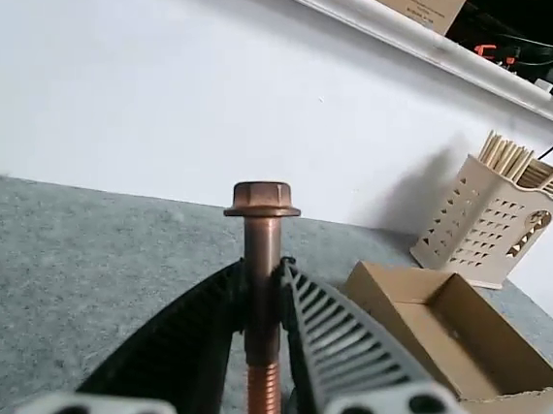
estimated depth of the bolt @ (260,253): 4.5 inches
extra depth of the spot at pixel (352,184) over the spot at pixel (64,82): 8.0 inches
viewer distance to the slotted cream holder @ (496,215): 22.3 inches
the spot at pixel (280,190) depth: 4.5 inches
nearer of the spot at pixel (455,238) and the spot at pixel (196,102): the spot at pixel (196,102)
the spot at pixel (3,128) z-depth: 15.1 inches
